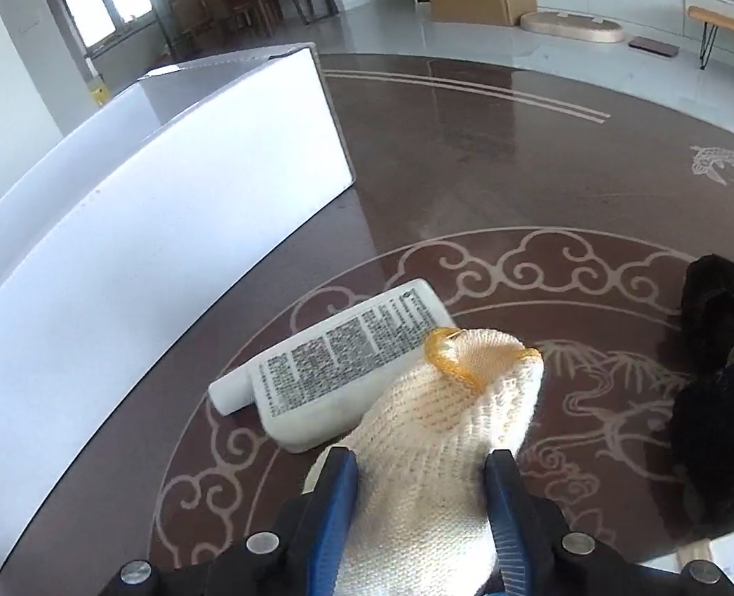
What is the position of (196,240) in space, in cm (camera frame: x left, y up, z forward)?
(9.2, 3.2, 21.9)

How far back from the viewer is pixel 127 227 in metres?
0.186

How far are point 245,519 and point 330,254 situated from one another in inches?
5.72

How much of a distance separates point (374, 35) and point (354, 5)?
1.527 metres

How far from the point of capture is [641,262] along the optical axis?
18.1 centimetres

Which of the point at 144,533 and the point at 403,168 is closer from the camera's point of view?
the point at 144,533

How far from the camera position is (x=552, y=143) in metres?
0.266

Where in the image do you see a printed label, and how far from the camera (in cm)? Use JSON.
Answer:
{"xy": [339, 374], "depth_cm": 16.4}

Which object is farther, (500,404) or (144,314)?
(144,314)

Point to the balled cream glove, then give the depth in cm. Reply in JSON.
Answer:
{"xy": [444, 451], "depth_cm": 10.9}

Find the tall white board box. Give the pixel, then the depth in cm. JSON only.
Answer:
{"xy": [128, 262], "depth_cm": 19.4}

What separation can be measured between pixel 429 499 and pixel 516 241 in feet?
0.486

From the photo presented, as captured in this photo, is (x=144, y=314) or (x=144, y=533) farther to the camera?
(x=144, y=314)

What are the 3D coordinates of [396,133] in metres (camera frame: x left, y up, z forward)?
(-0.020, 0.130, 0.322)

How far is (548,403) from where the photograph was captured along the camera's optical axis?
0.149 metres

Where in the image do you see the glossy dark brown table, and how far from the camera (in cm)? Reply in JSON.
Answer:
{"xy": [479, 149], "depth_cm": 27.7}

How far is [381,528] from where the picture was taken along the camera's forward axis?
3.96 inches

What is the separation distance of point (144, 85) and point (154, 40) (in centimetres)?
522.4

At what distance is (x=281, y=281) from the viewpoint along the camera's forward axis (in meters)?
0.237

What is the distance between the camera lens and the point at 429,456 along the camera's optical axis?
0.357 ft

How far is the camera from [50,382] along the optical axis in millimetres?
177
